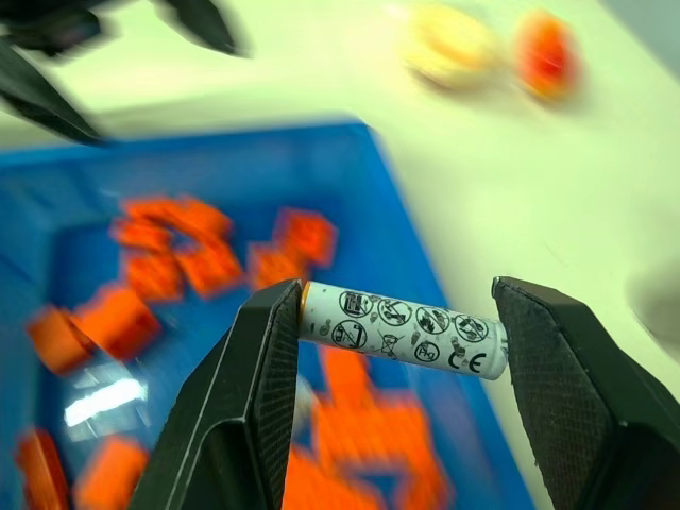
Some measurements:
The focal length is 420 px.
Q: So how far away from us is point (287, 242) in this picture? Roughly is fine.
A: 27 cm
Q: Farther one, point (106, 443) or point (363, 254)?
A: Point (363, 254)
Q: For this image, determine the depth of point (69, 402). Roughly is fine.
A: 22 cm
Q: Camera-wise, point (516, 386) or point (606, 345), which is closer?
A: Point (606, 345)
